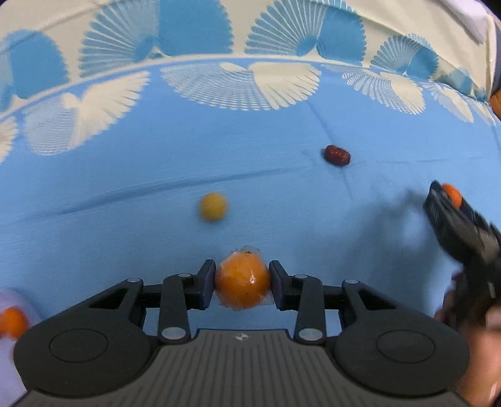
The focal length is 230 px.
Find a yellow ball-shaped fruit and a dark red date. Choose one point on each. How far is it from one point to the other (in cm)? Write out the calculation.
Yellow ball-shaped fruit: at (213, 206), depth ≈ 21.2 cm
Dark red date: at (337, 155), depth ≈ 25.1 cm
Offset in the image plane ≈ 14.9 cm
Depth offset = 25.1 − 21.2 = 3.9 cm
Distance = √(offset in the image plane² + depth offset²) = √(14.9² + 3.9²) = 15.4 cm
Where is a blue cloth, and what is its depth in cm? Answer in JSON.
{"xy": [125, 175], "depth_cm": 24.1}
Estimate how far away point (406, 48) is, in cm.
36.1
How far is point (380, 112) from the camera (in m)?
0.323
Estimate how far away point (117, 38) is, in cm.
26.5
